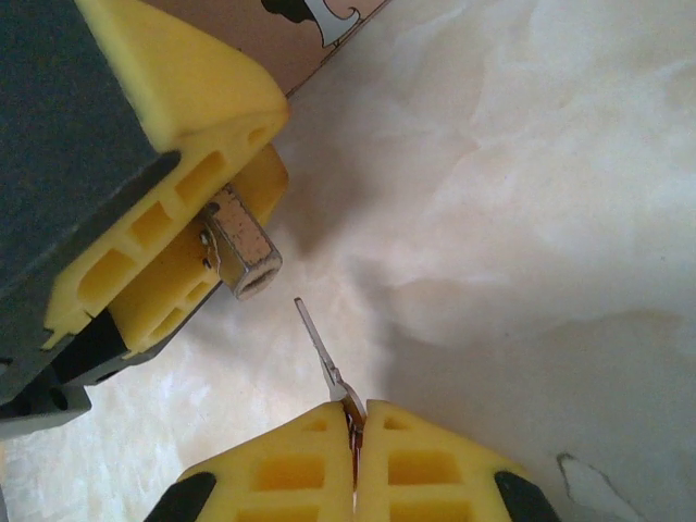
the key at (x=319, y=343) depth (from camera)	0.114 m
the pink tin at (x=294, y=44) depth (from camera)	0.123 m
the padlock at (x=244, y=252) depth (from camera)	0.086 m
